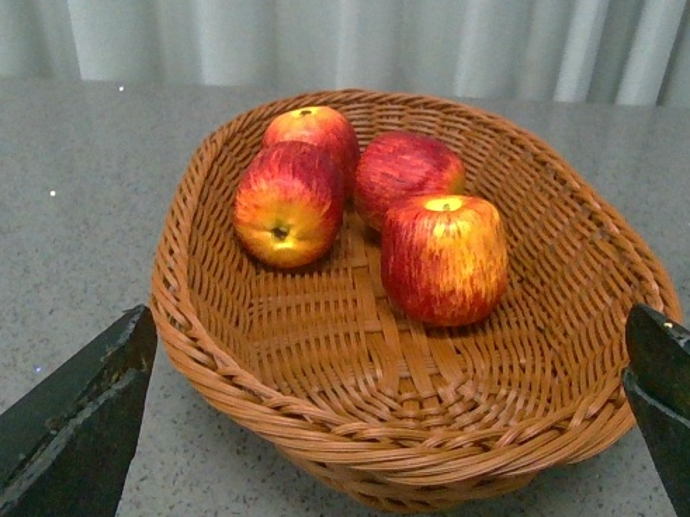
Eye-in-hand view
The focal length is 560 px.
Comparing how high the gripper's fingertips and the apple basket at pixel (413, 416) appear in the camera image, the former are higher.
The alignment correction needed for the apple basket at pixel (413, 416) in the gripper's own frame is 2.8 centimetres to the right and 14.1 centimetres down.
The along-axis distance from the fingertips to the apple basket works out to 9.0 centimetres.
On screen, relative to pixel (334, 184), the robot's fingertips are lower.
